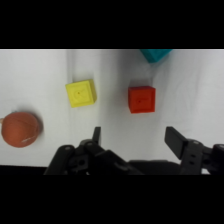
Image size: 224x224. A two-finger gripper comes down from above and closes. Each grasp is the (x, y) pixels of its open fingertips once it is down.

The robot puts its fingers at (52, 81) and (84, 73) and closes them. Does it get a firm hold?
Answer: No

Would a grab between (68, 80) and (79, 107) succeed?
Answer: Yes

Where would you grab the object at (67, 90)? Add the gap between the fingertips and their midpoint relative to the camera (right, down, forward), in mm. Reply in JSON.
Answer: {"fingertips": [[79, 76], [87, 107]], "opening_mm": 79, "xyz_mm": [-73, -54, 308]}

